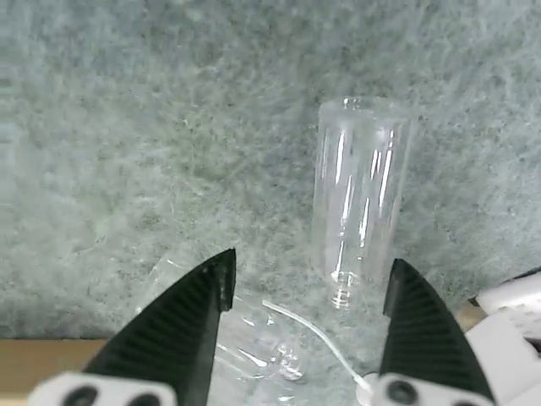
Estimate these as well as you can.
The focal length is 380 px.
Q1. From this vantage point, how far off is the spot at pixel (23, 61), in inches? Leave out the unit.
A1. 7.4

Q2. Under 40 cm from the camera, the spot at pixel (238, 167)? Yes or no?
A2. yes

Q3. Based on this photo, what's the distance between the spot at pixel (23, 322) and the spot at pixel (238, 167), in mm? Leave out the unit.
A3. 196

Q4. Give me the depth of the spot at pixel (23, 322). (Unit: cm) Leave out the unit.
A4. 26.6

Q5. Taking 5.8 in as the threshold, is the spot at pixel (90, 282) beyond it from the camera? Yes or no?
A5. yes

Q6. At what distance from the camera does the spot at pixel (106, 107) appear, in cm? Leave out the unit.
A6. 19.8

